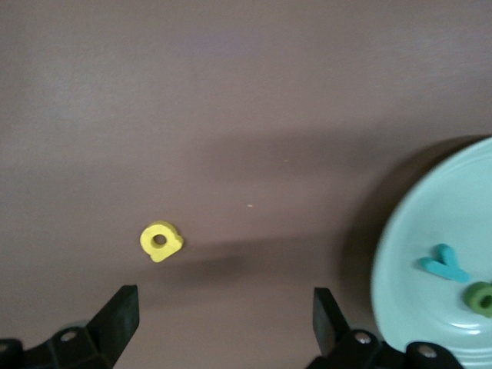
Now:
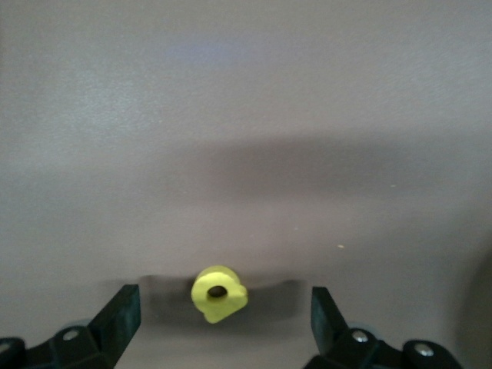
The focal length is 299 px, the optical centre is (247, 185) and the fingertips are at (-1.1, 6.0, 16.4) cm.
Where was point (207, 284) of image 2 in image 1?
[151, 233]
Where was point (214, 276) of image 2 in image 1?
[156, 227]
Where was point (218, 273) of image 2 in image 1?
[159, 225]
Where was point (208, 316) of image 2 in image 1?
[153, 257]
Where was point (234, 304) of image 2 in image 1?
[172, 248]
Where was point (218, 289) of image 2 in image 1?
[160, 237]
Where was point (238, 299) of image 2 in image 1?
[175, 244]
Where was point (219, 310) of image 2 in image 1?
[161, 253]
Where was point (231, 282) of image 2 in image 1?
[169, 232]
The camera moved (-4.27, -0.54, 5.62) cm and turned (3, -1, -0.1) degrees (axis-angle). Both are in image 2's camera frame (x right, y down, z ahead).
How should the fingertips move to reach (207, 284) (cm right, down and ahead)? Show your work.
Match in image 1: (151, 233)
Lens distortion: small
Without the rotation = (151, 233) rotated by (-3, 1, 0.1) degrees = (156, 249)
Parallax in x = 156 - 207 = -51 px
Pixels from centre = 156 - 247 = -91 px
Depth = (focal length · move right - pixels from centre · move ahead) / parallax = (299 · (-4.27) - (-91) · 5.62) / (-51) = (-1276.73 - (-511.42)) / (-51) = -765.31 / (-51) = 15.0 cm
Right of the camera = (x - centre x) · depth / focal length = (207 - 247) · 15.0 / 299 = -2.0 cm
Down from the camera = (y - centre y) · depth / focal length = (284 - 185) · 15.0 / 299 = 5.0 cm
Offset = (right, down, depth) - fingertips = (-2.0, 5.0, 15.0) - (-1.1, 6.0, 16.4) = (-0.9, -1.0, -1.4) cm
If I closed now, would that point be between the fingertips? maybe
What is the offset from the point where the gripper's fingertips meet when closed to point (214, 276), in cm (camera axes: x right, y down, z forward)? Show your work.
Match in image 1: (156, 227)
Lens distortion: small
Without the rotation = (156, 227) rotated by (-3, 1, 0.1) degrees = (161, 243)
Parallax in x = 161 - 214 = -53 px
Pixels from centre = 161 - 247 = -86 px
Depth = (focal length · move right - pixels from centre · move ahead) / parallax = (299 · (-4.27) - (-86) · 5.62) / (-53) = (-1276.73 - (-483.32)) / (-53) = -793.41 / (-53) = 15.0 cm
Right of the camera = (x - centre x) · depth / focal length = (214 - 247) · 15.0 / 299 = -1.7 cm
Down from the camera = (y - centre y) · depth / focal length = (276 - 185) · 15.0 / 299 = 4.6 cm
Offset = (right, down, depth) - fingertips = (-1.7, 4.6, 15.0) - (-1.1, 6.0, 16.4) = (-0.6, -1.4, -1.4) cm
If I closed now, would that point be between the fingertips? maybe
